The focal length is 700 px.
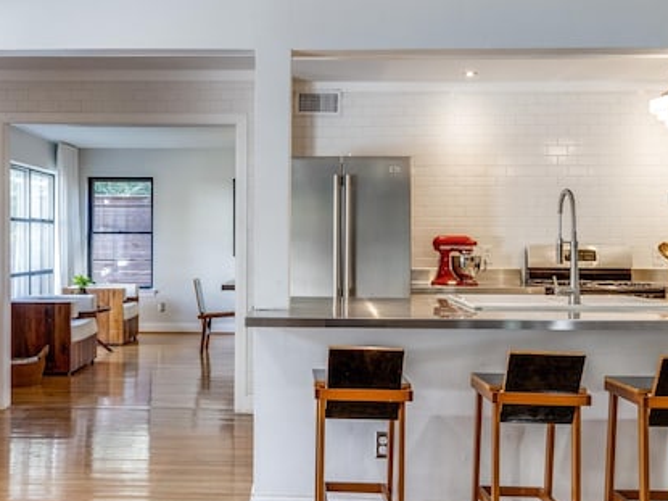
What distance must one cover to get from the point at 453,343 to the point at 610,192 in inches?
129

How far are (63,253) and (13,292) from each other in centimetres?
139

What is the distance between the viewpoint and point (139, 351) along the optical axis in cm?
798

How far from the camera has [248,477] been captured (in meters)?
3.75

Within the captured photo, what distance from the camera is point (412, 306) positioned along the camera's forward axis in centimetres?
347

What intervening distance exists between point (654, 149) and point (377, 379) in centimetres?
413

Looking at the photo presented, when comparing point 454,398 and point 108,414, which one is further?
point 108,414

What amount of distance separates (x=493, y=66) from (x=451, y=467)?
121 inches

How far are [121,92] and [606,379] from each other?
12.7 ft

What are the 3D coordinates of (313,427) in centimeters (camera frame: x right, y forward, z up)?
(-10, 315, -79)

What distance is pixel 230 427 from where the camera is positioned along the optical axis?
15.7 feet

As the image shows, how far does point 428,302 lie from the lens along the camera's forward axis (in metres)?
3.82

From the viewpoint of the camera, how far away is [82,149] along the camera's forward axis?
9.61m

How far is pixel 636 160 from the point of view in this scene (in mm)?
5830

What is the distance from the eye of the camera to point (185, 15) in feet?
10.3

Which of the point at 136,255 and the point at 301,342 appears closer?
the point at 301,342

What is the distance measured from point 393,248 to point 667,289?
2.15 metres

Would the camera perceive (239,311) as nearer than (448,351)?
No

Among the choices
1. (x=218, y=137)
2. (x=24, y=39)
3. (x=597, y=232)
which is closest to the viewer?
(x=24, y=39)

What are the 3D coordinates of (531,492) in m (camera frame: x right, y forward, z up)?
(0.82, 3.01, -1.00)

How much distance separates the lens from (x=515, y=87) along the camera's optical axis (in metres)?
5.75

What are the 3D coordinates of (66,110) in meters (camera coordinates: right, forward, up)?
(-1.99, 5.10, 1.05)

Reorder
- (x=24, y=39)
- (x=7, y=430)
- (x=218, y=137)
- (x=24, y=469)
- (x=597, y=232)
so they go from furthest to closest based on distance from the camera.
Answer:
1. (x=218, y=137)
2. (x=597, y=232)
3. (x=7, y=430)
4. (x=24, y=469)
5. (x=24, y=39)
